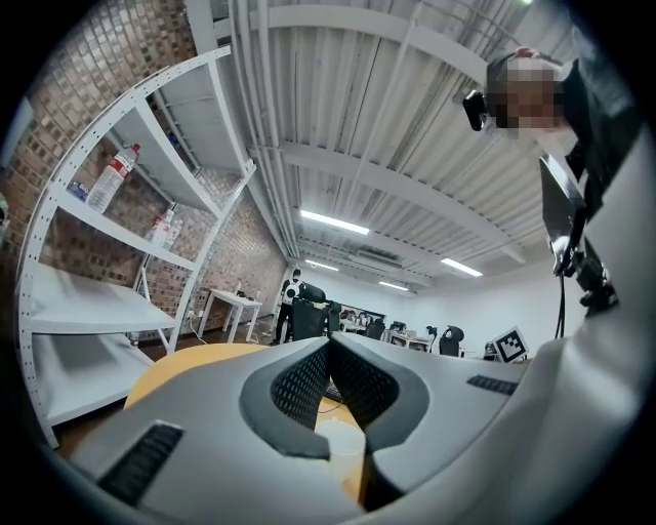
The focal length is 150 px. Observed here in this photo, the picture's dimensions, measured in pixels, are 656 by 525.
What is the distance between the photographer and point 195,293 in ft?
4.93

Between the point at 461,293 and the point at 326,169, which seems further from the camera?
the point at 461,293

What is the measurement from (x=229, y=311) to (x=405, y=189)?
3259 millimetres

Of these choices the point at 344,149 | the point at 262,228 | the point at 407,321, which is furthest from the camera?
the point at 407,321

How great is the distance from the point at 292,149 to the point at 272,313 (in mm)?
4295

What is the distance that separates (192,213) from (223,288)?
51.18 inches

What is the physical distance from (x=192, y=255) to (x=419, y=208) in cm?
311.8

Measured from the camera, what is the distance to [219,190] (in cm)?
142.9

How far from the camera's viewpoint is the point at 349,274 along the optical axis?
442.6 cm

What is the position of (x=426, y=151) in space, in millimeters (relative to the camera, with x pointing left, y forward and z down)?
(-1086, 1324, -1236)

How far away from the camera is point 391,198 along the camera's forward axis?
2201mm

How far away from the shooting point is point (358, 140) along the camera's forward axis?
1.50 m

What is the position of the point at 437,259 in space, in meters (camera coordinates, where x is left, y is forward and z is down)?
(-2.565, 3.232, -0.063)

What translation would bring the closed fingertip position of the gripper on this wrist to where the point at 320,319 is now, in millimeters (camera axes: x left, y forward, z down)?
(98, 1460, 546)

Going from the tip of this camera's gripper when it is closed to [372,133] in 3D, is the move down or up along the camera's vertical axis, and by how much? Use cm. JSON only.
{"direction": "up", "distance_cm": 123.9}

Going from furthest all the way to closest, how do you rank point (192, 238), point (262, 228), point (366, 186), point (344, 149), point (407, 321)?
point (407, 321) > point (262, 228) > point (366, 186) > point (344, 149) > point (192, 238)

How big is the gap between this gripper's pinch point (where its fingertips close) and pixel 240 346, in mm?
711

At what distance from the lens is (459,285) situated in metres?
3.39

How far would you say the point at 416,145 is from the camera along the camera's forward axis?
1298 millimetres

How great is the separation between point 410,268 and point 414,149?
11.332 ft

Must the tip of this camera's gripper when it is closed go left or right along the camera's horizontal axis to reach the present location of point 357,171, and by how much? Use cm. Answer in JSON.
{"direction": "right", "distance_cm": 31.6}

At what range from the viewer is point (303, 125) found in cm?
145.0

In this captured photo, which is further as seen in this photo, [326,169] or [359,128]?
[326,169]

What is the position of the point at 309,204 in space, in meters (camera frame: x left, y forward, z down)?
(0.394, 2.958, -1.159)

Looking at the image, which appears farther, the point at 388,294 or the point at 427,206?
the point at 388,294

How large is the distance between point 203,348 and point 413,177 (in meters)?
2.48

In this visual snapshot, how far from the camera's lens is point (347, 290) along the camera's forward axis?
4.41 metres
